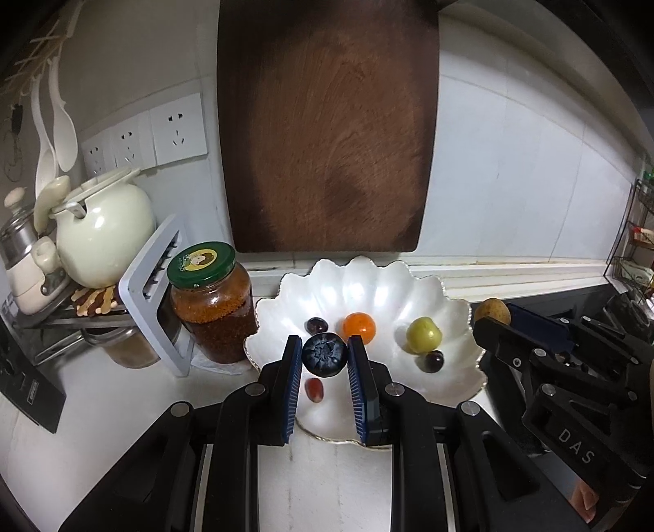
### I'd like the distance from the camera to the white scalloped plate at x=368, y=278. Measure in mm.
388

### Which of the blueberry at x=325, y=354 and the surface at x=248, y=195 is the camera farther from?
surface at x=248, y=195

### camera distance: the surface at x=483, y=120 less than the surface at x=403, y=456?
no

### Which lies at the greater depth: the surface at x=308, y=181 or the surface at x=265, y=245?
surface at x=265, y=245

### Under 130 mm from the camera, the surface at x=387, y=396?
yes

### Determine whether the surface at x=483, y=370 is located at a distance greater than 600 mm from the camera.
no

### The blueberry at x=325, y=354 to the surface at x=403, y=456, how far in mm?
65

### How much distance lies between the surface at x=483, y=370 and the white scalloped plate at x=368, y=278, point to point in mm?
227

